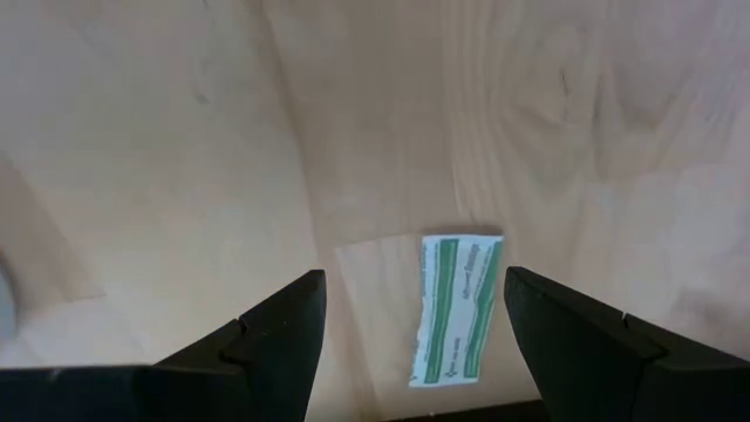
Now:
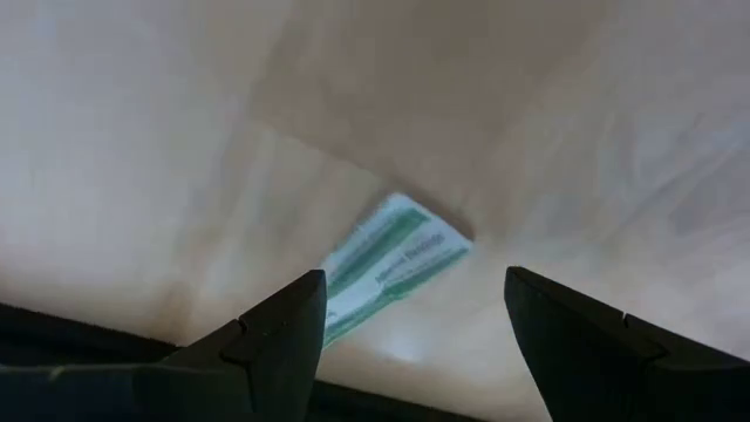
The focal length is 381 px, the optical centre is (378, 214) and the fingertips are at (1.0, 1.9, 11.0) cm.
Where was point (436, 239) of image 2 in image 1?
[475, 247]
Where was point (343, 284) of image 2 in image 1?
[445, 314]
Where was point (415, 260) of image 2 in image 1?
[475, 269]
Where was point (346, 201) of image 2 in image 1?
[402, 259]
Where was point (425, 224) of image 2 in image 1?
[460, 242]
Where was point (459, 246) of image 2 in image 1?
[494, 242]
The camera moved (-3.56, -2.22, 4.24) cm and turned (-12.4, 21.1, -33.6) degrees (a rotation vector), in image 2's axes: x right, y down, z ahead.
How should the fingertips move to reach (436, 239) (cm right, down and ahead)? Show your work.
Same point in image 1: (475, 247)
Lens distortion: small
Without the rotation = (475, 247) rotated by (12.4, -21.1, 33.6) degrees = (330, 175)
Parallax in x = 330 - 436 = -106 px
Pixels from centre = 330 - 378 = -48 px
Depth = (focal length * move right - pixels from centre * move ahead) / parallax = (381 * (-3.56) - (-48) * 4.24) / (-106) = (-1356.36 - (-203.52)) / (-106) = -1152.84 / (-106) = 10.9 cm
Right of the camera = (x - centre x) * depth / focal length = (436 - 378) * 10.9 / 381 = 1.7 cm
Down from the camera = (y - centre y) * depth / focal length = (239 - 214) * 10.9 / 381 = 0.7 cm
From the fingertips = (right, down, depth) - fingertips = (1.7, 0.7, 10.9) - (1.0, 1.9, 11.0) = (0.7, -1.2, -0.1) cm
Between the fingers? maybe
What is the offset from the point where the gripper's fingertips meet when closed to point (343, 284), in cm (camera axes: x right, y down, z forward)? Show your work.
Same point in image 1: (445, 314)
Lens distortion: small
Without the rotation = (445, 314) rotated by (12.4, -21.1, 33.6) degrees = (268, 214)
Parallax in x = 268 - 343 = -75 px
Pixels from centre = 268 - 378 = -110 px
Depth = (focal length * move right - pixels from centre * move ahead) / parallax = (381 * (-3.56) - (-110) * 4.24) / (-75) = (-1356.36 - (-466.4)) / (-75) = -889.96 / (-75) = 11.9 cm
Right of the camera = (x - centre x) * depth / focal length = (343 - 378) * 11.9 / 381 = -1.1 cm
Down from the camera = (y - centre y) * depth / focal length = (284 - 214) * 11.9 / 381 = 2.2 cm
From the fingertips = (right, down, depth) - fingertips = (-1.1, 2.2, 11.9) - (1.0, 1.9, 11.0) = (-2.1, 0.3, 0.9) cm
Between the fingers? maybe
